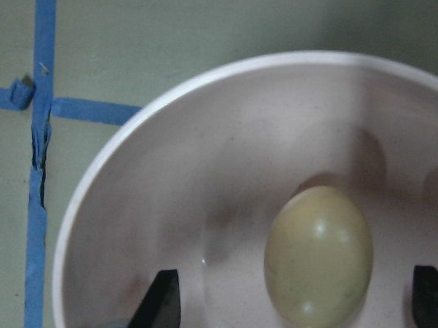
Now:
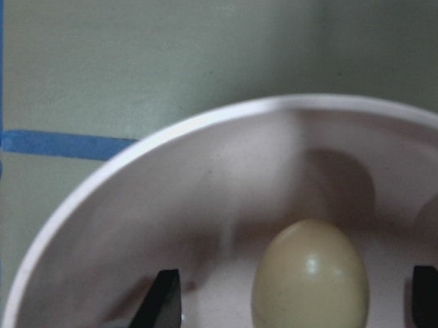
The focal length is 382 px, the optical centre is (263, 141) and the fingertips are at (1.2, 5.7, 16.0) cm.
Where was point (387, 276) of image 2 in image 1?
[391, 247]
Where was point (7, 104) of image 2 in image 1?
[57, 74]
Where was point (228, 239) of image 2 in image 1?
[246, 207]
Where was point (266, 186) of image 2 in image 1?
[283, 155]
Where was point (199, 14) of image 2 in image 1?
out of view
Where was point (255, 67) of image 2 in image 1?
[277, 46]
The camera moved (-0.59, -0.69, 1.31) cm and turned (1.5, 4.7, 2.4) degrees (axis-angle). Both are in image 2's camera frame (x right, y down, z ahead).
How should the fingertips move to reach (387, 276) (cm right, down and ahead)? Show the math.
In image 1: (391, 247)
Lens distortion: small
Corrected for the turn = (391, 247) rotated by (-1.5, -4.7, -2.4) degrees = (362, 250)
Parallax in y = 250 − 276 = -26 px
Pixels from centre = 250 − 141 = 109 px
Depth = (focal length × move down − pixels from centre × move ahead) / parallax = (382 × (-0.69) − 109 × 1.31) / (-26) = (-263.58 − 142.79) / (-26) = -406.37 / (-26) = 15.6 cm
Right of the camera = (x − centre x) × depth / focal length = (387 − 263) × 15.6 / 382 = 5.1 cm
Down from the camera = (y − centre y) × depth / focal length = (276 − 141) × 15.6 / 382 = 5.5 cm
From the fingertips = (right, down, depth) − fingertips = (5.1, 5.5, 15.6) − (1.2, 5.7, 16.0) = (3.9, -0.2, -0.4) cm
Would closing now pinch that exact spot? maybe
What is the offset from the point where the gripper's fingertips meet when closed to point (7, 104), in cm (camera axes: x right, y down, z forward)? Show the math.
In image 1: (57, 74)
Lens distortion: small
Corrected for the turn = (57, 74) rotated by (-1.5, -4.7, -2.4) degrees = (13, 91)
Parallax in y = 91 − 104 = -13 px
Pixels from centre = 91 − 141 = -50 px
Depth = (focal length × move down − pixels from centre × move ahead) / parallax = (382 × (-0.69) − (-50) × 1.31) / (-13) = (-263.58 − (-65.5)) / (-13) = -198.08 / (-13) = 15.2 cm
Right of the camera = (x − centre x) × depth / focal length = (7 − 263) × 15.2 / 382 = -10.2 cm
Down from the camera = (y − centre y) × depth / focal length = (104 − 141) × 15.2 / 382 = -1.5 cm
From the fingertips = (right, down, depth) − fingertips = (-10.2, -1.5, 15.2) − (1.2, 5.7, 16.0) = (-11.4, -7.2, -0.8) cm
Would closing now pinch that exact spot? no
